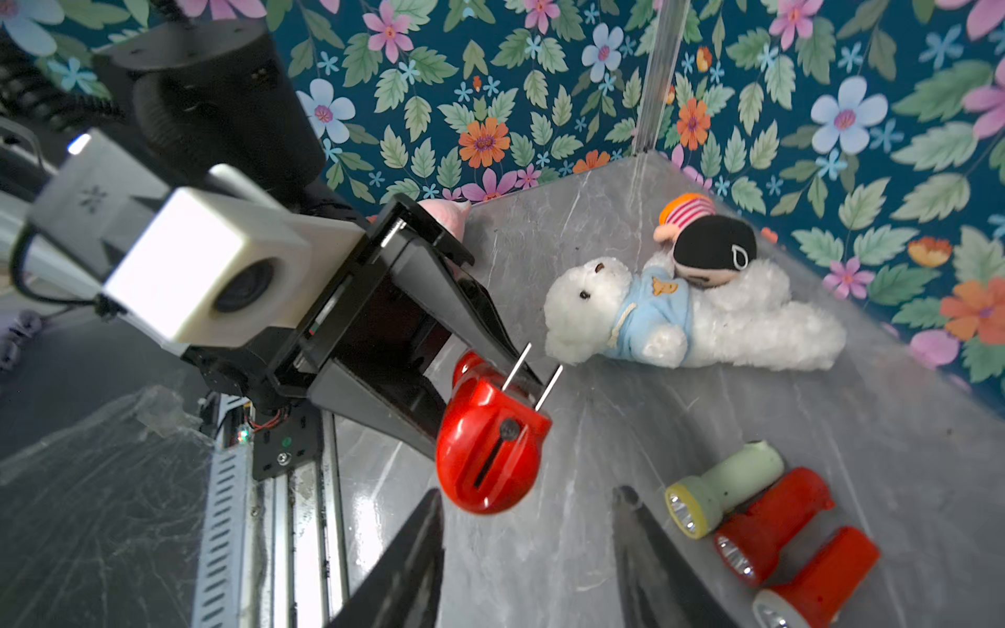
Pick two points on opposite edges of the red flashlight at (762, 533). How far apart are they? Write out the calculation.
Actual size ≈ 12.3 cm
Opposite edges: (730, 566), (819, 477)
Size in the image = √((819 − 730)² + (566 − 477)²) = 126 px
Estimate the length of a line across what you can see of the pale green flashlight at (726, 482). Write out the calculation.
Actual size ≈ 12.5 cm
Opposite edges: (674, 520), (774, 449)
Size in the image = √((774 − 674)² + (520 − 449)²) = 123 px
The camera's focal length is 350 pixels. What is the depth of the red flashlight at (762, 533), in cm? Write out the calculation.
Depth = focal length × actual size ÷ size in the image = 350 × 12.3 ÷ 126 = 34.2 cm
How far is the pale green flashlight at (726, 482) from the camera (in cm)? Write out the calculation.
Depth = focal length × actual size ÷ size in the image = 350 × 12.5 ÷ 123 = 35.6 cm
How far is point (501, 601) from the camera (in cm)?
32.3
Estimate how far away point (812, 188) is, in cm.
53.2
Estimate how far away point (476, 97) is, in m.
0.603
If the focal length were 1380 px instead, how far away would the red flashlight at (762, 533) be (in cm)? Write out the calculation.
Depth = focal length × actual size ÷ size in the image = 1380 × 12.3 ÷ 126 = 134.7 cm
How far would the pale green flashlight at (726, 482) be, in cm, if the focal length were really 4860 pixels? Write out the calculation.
Depth = focal length × actual size ÷ size in the image = 4860 × 12.5 ÷ 123 = 493.9 cm
